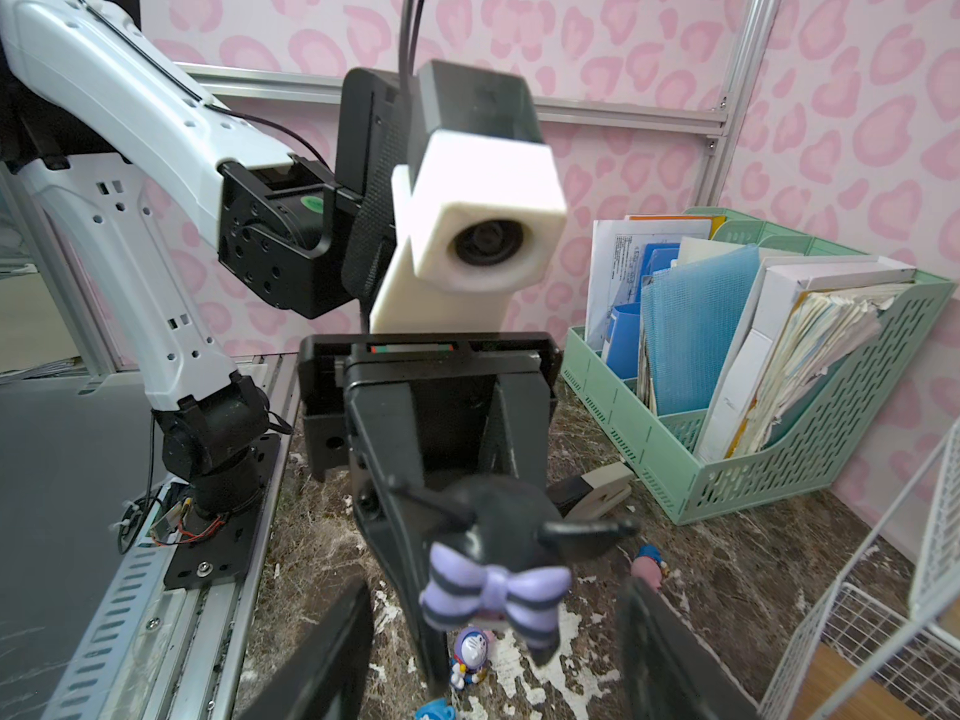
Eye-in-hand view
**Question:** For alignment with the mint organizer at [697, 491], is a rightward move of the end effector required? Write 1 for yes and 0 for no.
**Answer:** 1

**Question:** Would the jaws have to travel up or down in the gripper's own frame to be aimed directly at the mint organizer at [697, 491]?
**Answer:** down

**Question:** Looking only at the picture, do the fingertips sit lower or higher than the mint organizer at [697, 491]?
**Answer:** lower

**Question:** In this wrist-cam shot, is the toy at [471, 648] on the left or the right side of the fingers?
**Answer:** left

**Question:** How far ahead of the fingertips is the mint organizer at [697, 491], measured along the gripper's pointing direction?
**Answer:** around 29.9 cm

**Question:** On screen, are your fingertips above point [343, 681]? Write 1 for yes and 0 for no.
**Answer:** 1

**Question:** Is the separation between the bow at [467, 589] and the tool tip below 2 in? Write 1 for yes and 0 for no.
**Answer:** 1

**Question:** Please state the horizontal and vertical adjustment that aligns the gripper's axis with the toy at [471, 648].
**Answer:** left: 2.0 cm and down: 26.0 cm

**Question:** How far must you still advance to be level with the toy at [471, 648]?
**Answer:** around 14.6 cm

